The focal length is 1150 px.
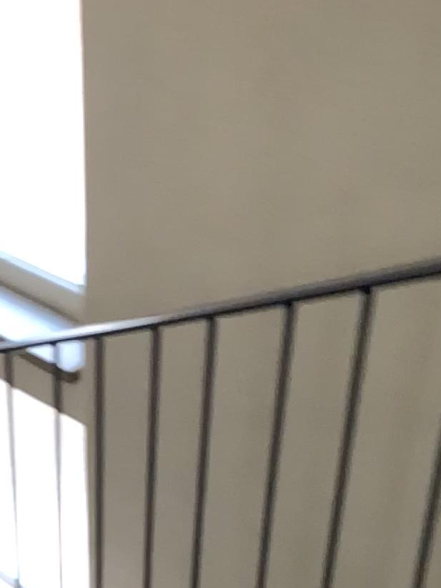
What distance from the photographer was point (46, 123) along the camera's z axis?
112 inches

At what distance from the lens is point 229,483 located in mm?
2497

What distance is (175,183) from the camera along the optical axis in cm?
230

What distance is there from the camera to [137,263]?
245 centimetres

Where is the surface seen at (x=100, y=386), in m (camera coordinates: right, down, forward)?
(-0.28, 0.21, 2.65)

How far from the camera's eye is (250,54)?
2.08 meters

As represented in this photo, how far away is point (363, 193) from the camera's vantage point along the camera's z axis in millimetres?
2022

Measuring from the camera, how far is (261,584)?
8.33ft

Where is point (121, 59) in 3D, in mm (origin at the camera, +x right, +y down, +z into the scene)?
(-193, -453, 2285)

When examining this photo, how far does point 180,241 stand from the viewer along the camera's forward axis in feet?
7.71

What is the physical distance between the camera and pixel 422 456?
2.11 m

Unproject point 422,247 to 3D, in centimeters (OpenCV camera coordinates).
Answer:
(33, -8, 196)
